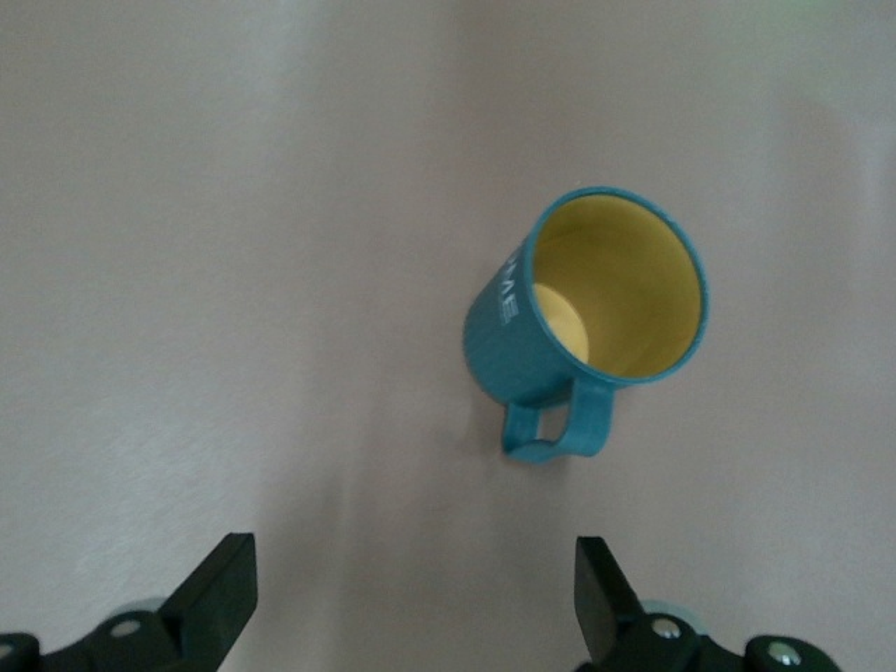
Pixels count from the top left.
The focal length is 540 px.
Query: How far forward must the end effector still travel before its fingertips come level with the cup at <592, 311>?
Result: approx. 12 cm
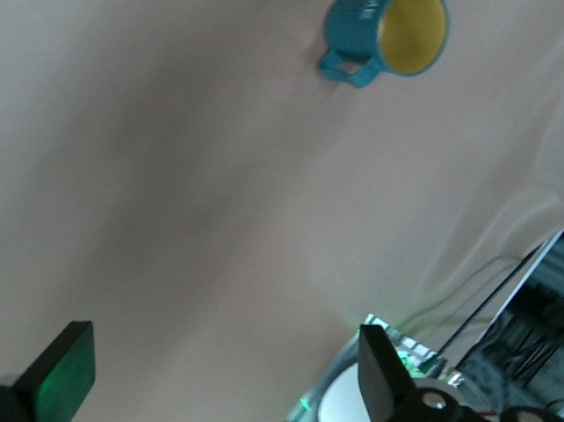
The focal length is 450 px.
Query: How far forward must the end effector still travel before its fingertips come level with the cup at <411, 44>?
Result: approx. 28 cm
